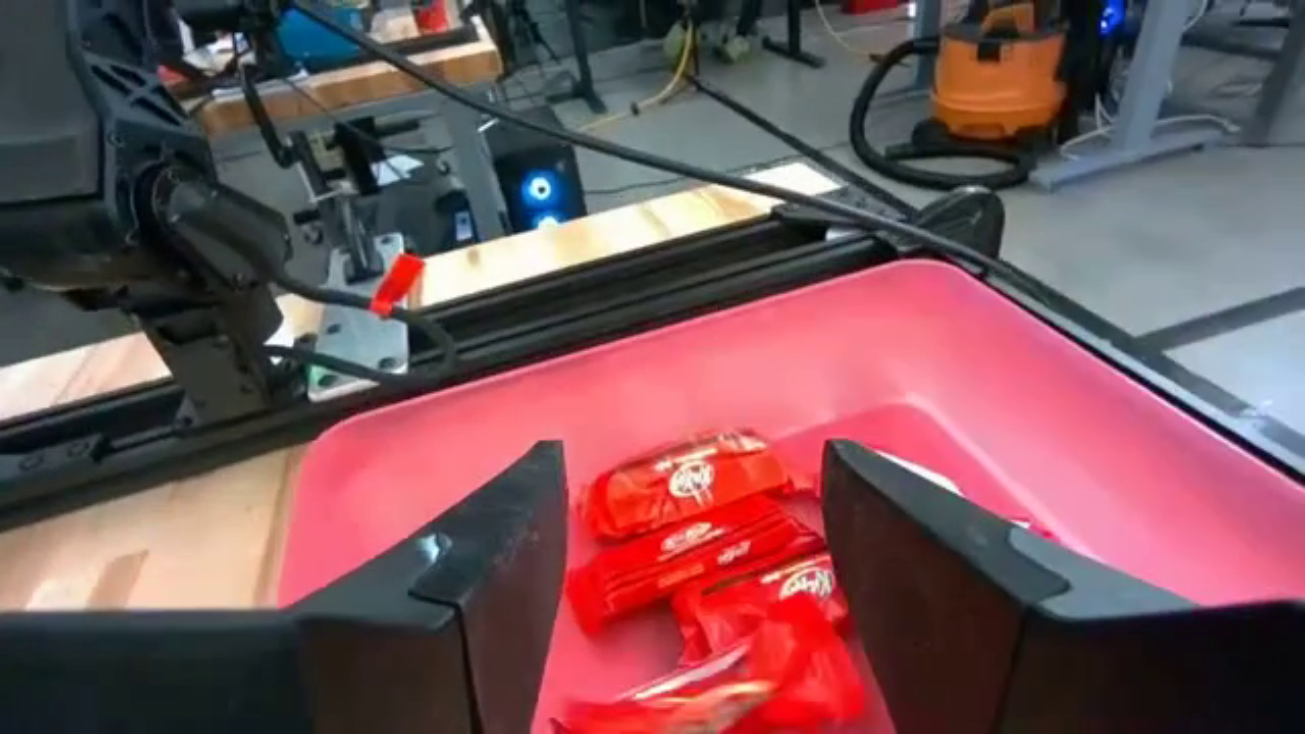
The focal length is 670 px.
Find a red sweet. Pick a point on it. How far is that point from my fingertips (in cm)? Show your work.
Where the fingertips would meet: pixel (713, 476), depth ≈ 10.9 cm
Red sweet: pixel (718, 467), depth ≈ 25.6 cm
Ahead = object depth − fingertip depth = 25.6 − 10.9 = 14.7 cm
Right of the fingertips ≈ 1.6 cm
Down from the fingertips ≈ 2.2 cm
Total distance = √(ahead² + right² + down²) = √(14.7² + 1.6² + 2.2²) = 14.9 cm
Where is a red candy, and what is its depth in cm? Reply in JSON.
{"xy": [722, 602], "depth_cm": 21.2}
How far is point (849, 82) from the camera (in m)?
3.34
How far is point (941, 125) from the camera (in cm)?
257.5
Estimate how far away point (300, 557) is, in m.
0.20
